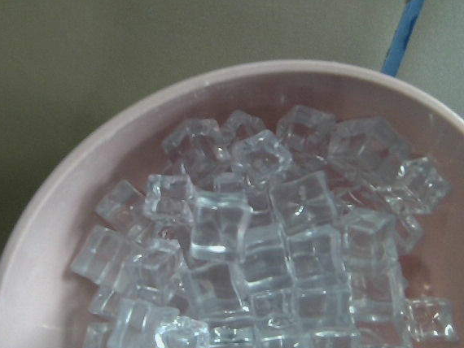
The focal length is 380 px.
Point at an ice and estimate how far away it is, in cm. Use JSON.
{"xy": [428, 314], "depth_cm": 17.5}
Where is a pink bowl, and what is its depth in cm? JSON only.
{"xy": [37, 316], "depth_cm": 14.8}
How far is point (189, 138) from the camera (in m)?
0.167
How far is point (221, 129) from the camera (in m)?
0.171
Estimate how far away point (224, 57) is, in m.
0.208
